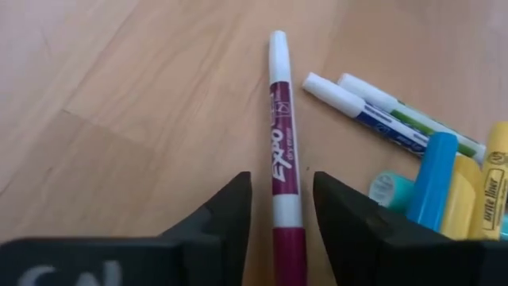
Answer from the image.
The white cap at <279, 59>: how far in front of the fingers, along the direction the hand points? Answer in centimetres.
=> Approx. 2.9cm.
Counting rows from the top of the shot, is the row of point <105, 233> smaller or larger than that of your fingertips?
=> Larger.
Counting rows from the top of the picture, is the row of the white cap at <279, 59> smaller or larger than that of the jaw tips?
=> Smaller.
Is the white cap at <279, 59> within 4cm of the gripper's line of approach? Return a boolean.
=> False
